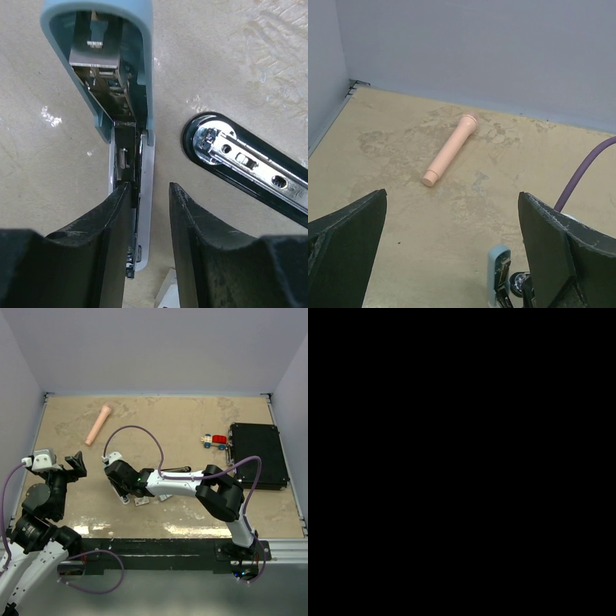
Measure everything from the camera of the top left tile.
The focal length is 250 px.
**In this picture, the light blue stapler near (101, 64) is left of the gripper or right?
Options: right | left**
left

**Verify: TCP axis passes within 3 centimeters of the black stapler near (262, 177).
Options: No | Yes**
No

